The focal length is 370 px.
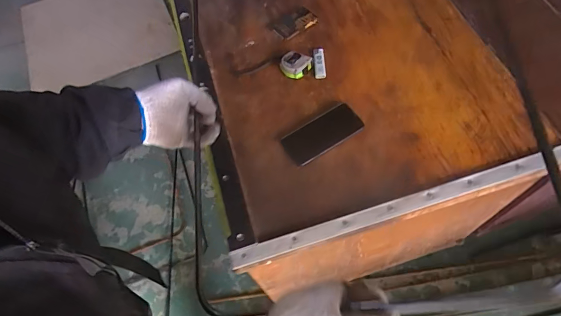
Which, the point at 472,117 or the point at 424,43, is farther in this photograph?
the point at 424,43

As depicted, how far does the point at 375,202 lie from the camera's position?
25.77 inches

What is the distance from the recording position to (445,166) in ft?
2.256

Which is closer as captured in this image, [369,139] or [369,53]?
[369,139]

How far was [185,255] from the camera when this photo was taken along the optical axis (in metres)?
1.413

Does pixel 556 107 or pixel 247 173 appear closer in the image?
pixel 247 173

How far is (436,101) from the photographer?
0.748 metres

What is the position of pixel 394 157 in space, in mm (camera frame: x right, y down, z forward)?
(214, 0, 692)

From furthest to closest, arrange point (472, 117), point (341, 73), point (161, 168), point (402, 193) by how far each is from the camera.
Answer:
point (161, 168)
point (341, 73)
point (472, 117)
point (402, 193)

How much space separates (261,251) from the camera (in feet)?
2.063

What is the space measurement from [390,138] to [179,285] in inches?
40.31

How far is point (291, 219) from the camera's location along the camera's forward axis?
0.652 metres

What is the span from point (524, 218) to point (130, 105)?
4.088 feet

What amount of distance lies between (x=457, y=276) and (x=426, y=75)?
86.1cm

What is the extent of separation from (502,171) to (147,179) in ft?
4.387

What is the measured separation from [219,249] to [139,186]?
46.0cm

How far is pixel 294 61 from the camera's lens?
30.87 inches

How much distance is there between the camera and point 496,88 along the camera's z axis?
0.754 m

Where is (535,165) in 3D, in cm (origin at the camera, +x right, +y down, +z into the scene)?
(45.2, 1.3, 65.5)

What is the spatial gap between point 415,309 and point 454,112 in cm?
82.5

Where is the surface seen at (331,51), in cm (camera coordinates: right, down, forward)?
(11.5, -23.7, 82.5)

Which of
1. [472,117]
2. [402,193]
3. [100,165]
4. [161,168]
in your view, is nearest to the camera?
[100,165]

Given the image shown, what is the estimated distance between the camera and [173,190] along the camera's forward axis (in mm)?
1552
